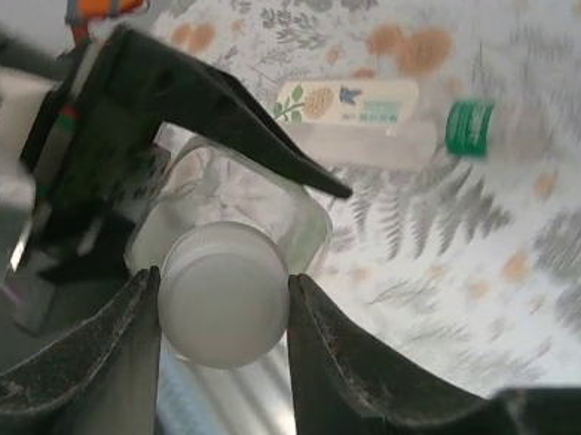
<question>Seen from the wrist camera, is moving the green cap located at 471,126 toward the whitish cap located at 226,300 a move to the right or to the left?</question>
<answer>left</answer>
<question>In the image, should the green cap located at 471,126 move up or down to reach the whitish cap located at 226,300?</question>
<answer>down</answer>
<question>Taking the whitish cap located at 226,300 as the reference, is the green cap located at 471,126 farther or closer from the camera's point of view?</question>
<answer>farther</answer>
